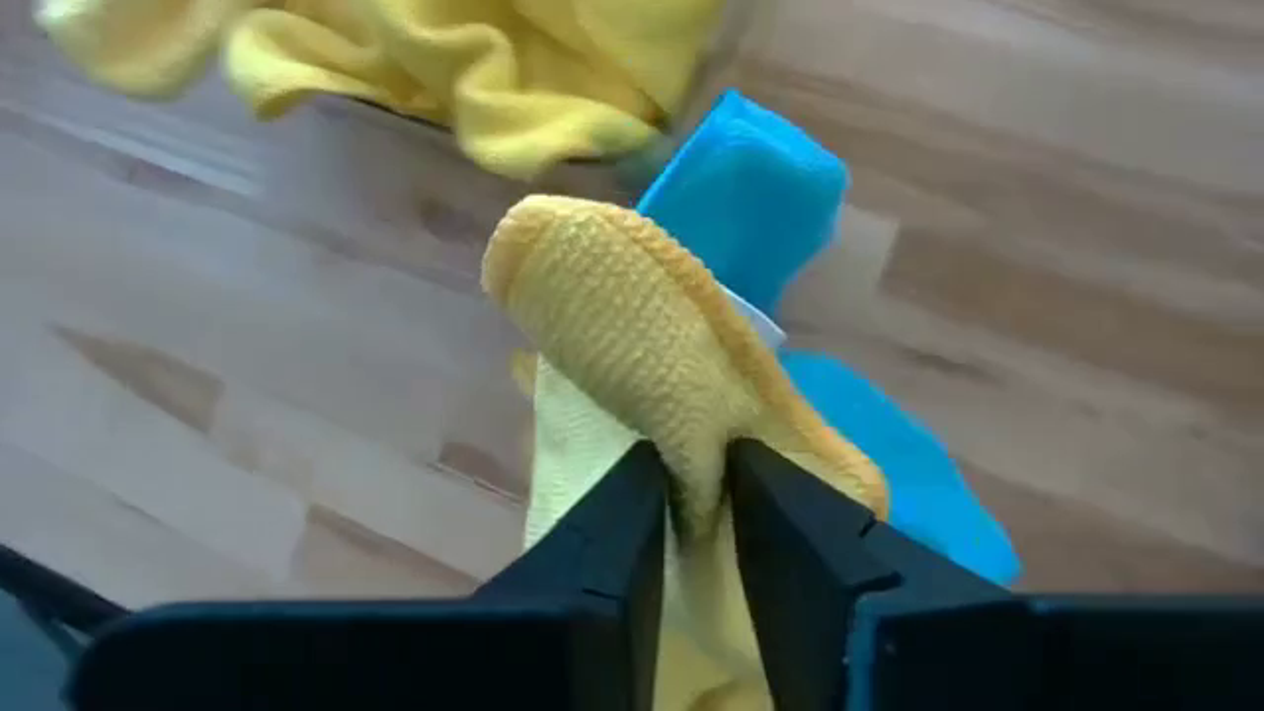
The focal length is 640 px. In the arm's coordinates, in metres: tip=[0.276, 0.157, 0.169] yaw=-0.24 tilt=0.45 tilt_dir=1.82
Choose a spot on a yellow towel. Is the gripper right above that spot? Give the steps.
Yellow towel: at (652, 376)
Where the gripper would land: (705, 465)
Error right in the picture ≈ -0.006 m
Error up in the picture ≈ 0.015 m
Picture right, in the arm's axes = (cos(yaw), sin(yaw)) = (cos(-0.24), sin(-0.24)) = (0.971, -0.238)
Picture up, in the arm's axes = (-sin(yaw), cos(yaw)) = (0.238, 0.971)
Move = error right * picture right + error up * picture up = -0.006 * (0.971, -0.238) + 0.015 * (0.238, 0.971) = (-0.002, 0.016) m
New position = tip + move = (0.276, 0.157) + (-0.002, 0.016) = (0.274, 0.173) m
Length of the move = sqrt((-0.002)^2 + 0.016^2) = 0.016 m
Lined up (within 0.02 m)? 0.016 < 0.02, so yes
